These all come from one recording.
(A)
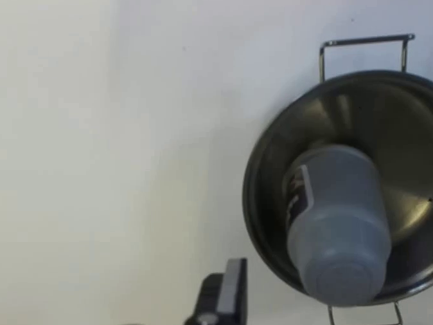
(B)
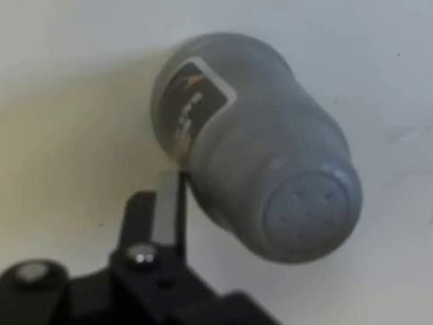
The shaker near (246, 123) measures 3.4 cm across.
